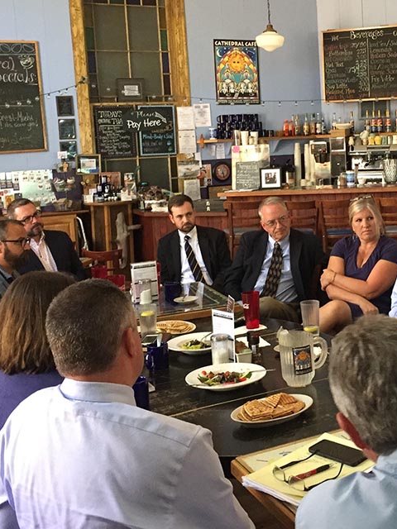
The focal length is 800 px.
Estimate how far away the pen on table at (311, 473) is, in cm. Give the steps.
Edges: (287, 481), (330, 466)
Physical size ≈ 11.6 cm
Size in the image = √((330 − 287)² + (481 − 466)²) = 46 px
Depth = focal length × physical size ÷ size in the image = 800 × 11.6 ÷ 46 = 201.7 cm
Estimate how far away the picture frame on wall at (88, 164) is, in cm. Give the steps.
Edges: (77, 164), (100, 164)
Physical size ≈ 29.3 cm
Size in the image = 100 − 77 = 23 px
Depth = focal length × physical size ÷ size in the image = 800 × 29.3 ÷ 23 = 1019.1 cm
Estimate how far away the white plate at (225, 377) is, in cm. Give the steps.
Edges: (186, 383), (266, 370)
Physical size ≈ 29.9 cm
Size in the image = √((266 − 186)² + (383 − 370)²) = 81 px
Depth = focal length × physical size ÷ size in the image = 800 × 29.9 ÷ 81 = 295.3 cm
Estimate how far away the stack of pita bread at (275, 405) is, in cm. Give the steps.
Edges: (237, 416), (303, 401)
Physical size ≈ 21.2 cm
Size in the image = √((303 − 237)² + (416 − 401)²) = 68 px
Depth = focal length × physical size ÷ size in the image = 800 × 21.2 ÷ 68 = 249.4 cm
